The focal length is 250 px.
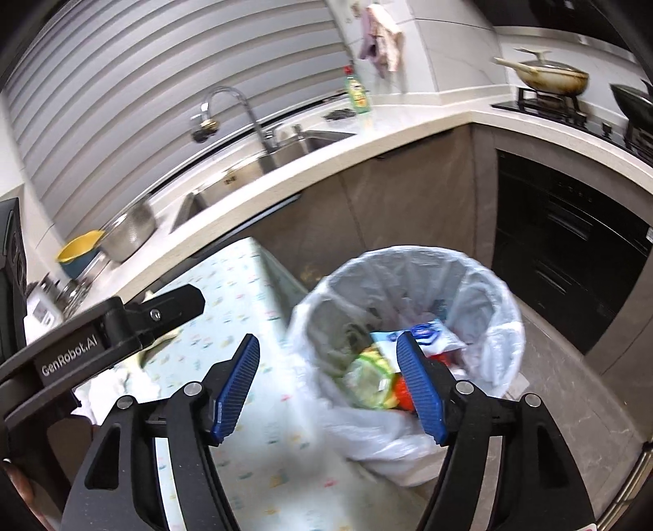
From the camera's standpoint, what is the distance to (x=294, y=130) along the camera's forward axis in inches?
34.54

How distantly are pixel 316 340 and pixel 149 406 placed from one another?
0.223m

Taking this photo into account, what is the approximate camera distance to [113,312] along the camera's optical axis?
61 mm

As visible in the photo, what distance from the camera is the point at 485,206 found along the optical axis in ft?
2.637

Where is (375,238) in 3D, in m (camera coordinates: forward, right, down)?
(0.726, 0.138, -0.103)

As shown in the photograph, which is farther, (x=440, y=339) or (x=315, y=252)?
(x=315, y=252)

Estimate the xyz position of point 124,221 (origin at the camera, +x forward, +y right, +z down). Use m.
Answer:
(0.555, -0.602, -0.154)

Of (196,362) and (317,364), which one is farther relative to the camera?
(196,362)

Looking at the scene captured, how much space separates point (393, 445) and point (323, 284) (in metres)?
0.198

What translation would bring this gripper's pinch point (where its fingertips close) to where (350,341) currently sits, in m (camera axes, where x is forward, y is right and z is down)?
(0.272, 0.035, 0.073)

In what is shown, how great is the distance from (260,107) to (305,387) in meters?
1.110

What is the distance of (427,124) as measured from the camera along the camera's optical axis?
1.866 feet

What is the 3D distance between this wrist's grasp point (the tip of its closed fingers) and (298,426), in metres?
0.131

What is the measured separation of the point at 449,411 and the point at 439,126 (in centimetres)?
75.1

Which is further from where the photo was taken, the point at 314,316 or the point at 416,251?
the point at 416,251

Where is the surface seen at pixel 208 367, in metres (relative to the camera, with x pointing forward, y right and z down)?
(0.291, -0.157, 0.123)

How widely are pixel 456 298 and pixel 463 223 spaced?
2.261 ft

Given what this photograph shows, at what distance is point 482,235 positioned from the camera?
90.0 centimetres

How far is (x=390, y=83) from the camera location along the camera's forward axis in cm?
82.2

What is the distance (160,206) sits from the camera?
891mm

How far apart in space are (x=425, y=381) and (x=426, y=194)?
2.447 feet

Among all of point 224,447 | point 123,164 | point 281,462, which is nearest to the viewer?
point 281,462

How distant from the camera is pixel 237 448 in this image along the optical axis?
0.199 m

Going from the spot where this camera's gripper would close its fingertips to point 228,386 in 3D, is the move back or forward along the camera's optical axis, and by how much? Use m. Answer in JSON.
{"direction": "back", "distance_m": 0.052}

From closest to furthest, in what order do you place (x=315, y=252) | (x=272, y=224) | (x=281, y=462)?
(x=281, y=462) < (x=272, y=224) < (x=315, y=252)

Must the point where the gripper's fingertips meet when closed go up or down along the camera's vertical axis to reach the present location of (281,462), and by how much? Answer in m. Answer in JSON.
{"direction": "down", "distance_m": 0.133}

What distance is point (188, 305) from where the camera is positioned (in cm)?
11.7
